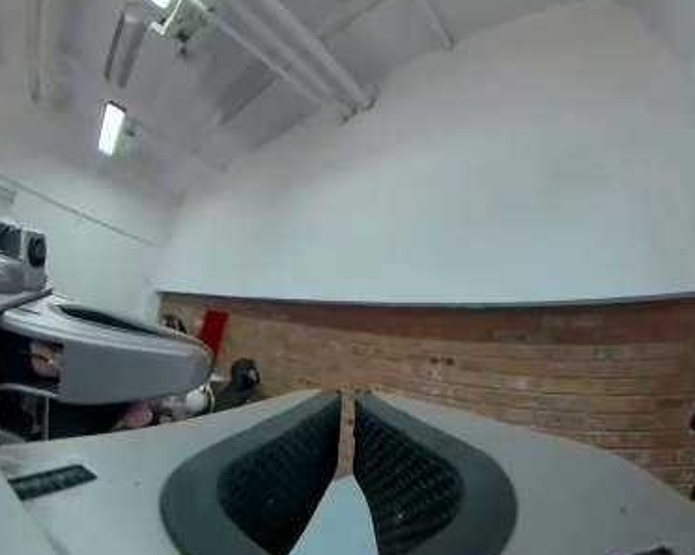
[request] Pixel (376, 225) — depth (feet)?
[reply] It's roughly 4.6 ft from the lens.
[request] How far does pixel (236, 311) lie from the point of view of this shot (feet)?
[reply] The camera is 7.7 ft from pixel (236, 311).
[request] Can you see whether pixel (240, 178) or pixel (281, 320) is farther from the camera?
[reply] Pixel (240, 178) sits farther back.
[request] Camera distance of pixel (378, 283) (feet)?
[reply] 4.2 ft or so.
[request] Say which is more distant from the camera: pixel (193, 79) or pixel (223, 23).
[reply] Pixel (193, 79), I'd say.
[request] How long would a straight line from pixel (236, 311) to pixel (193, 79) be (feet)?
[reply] My estimate is 7.0 ft.
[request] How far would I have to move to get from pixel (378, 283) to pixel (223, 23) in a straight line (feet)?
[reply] It's about 6.2 ft.
